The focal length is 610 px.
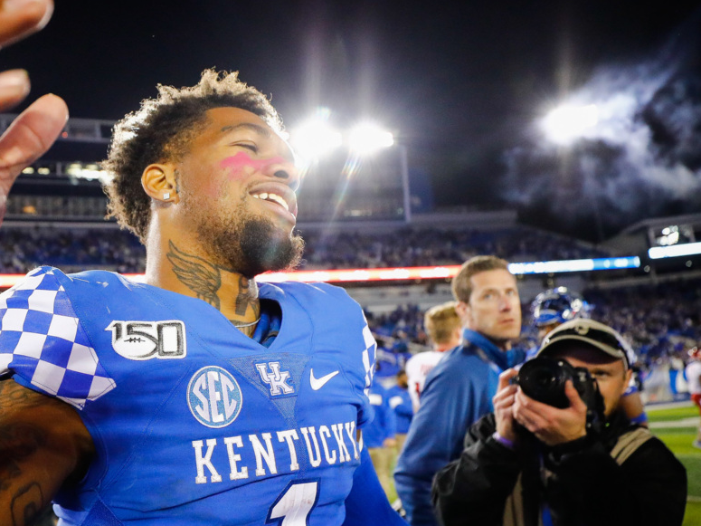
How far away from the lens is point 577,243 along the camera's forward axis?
3644 cm

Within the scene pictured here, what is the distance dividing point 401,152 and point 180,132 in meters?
36.8

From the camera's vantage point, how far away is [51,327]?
125 cm

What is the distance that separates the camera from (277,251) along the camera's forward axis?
1779 mm

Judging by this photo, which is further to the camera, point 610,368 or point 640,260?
point 640,260

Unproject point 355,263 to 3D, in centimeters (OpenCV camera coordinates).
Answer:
(16, 0, 3112)

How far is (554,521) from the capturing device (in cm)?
247

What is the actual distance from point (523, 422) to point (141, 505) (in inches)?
57.2

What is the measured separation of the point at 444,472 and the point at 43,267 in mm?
1932

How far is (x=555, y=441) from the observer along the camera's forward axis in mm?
2225

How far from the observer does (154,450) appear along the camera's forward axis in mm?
1275

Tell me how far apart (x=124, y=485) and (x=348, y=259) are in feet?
98.7

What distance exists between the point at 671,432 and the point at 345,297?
1369 centimetres

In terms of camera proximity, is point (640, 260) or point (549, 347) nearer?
point (549, 347)

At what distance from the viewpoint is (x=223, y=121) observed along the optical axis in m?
1.92

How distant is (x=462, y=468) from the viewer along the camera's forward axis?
2489 mm

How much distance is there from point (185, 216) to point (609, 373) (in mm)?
1985

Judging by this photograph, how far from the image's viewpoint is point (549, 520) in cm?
271

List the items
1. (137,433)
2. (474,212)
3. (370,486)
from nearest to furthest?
1. (137,433)
2. (370,486)
3. (474,212)

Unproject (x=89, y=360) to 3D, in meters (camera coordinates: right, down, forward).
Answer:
(-0.56, 0.21, 1.27)

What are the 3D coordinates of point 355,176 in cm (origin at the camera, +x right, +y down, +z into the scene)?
(25, -529, 3768)

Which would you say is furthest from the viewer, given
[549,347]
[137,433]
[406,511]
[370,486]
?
[406,511]

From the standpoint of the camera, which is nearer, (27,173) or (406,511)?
(406,511)
